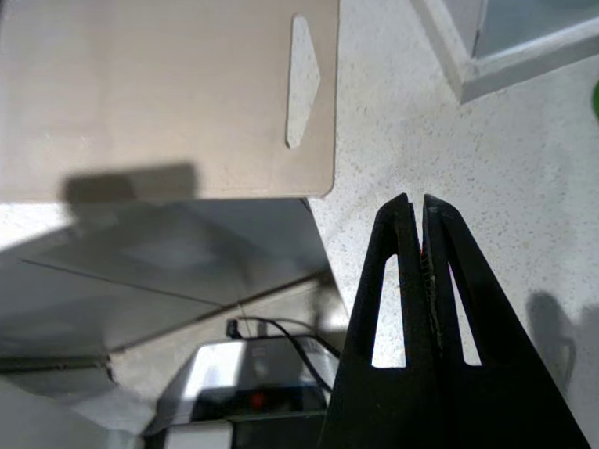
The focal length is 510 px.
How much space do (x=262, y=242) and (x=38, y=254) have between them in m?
0.348

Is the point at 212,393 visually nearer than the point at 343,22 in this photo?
No

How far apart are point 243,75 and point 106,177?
17.5cm

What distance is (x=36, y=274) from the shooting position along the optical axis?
2.166 ft

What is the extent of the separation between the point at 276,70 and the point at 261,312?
973 mm

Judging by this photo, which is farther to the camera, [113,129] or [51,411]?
[113,129]

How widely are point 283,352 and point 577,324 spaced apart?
2.506 ft

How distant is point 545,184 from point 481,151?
6.9cm

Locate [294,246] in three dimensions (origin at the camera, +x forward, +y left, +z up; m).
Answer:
(0.943, 0.008, -0.041)

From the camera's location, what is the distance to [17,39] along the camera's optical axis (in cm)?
60.1

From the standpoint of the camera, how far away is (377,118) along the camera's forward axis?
49.7 cm

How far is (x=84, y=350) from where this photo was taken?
1284 mm

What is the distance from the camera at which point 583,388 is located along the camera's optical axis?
1.296ft

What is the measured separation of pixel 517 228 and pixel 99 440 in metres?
0.395

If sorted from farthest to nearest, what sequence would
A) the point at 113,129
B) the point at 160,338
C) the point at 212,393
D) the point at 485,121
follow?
the point at 160,338 > the point at 212,393 > the point at 113,129 > the point at 485,121

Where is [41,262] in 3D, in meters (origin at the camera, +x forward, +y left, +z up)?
(0.622, 0.297, -0.044)

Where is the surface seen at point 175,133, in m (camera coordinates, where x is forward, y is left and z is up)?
(0.536, 0.125, 0.094)

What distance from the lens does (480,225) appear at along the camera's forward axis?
1.482ft

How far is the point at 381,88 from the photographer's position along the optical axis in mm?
503

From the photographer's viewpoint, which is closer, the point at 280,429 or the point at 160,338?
the point at 280,429

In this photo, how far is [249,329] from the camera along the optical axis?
1353 millimetres

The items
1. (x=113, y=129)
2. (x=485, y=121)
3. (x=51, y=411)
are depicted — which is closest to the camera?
(x=51, y=411)

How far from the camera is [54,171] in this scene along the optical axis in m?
0.552
